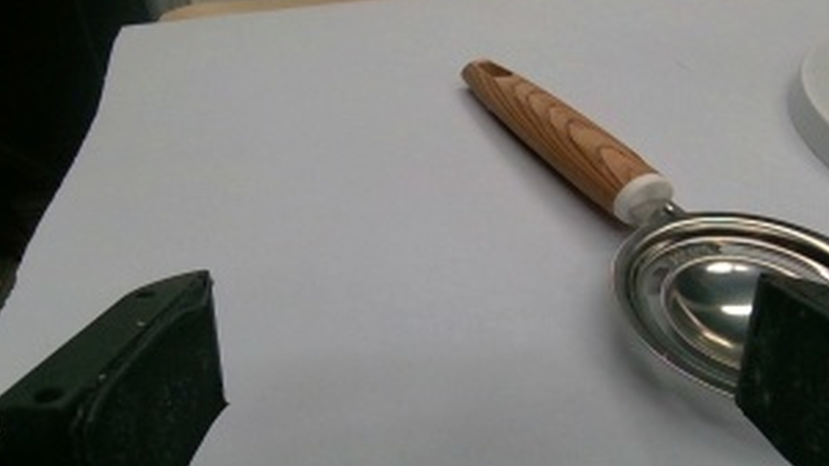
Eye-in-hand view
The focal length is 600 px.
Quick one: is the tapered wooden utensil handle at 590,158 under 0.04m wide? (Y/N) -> Y.
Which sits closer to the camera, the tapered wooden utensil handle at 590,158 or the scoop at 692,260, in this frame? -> That would be the scoop.
